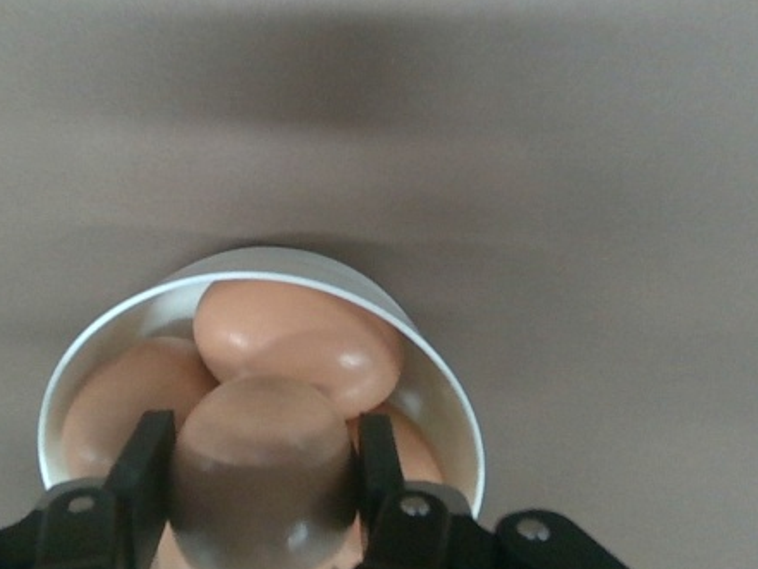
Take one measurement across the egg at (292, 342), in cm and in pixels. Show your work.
Real span ~ 5.7 cm
Edge pixels: (195, 312), (399, 375)
Apparent span = sqrt((399 - 195)**2 + (375 - 312)**2) = 214 px
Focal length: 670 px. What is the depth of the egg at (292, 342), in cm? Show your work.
Distance from the camera = focal length * real span / apparent span = 670 * 5.7 / 214 = 17.8 cm
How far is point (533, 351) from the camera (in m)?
0.210
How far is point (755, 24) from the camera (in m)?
0.175
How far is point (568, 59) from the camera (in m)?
0.181
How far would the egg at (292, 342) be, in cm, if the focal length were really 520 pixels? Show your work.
Distance from the camera = focal length * real span / apparent span = 520 * 5.7 / 214 = 13.9 cm
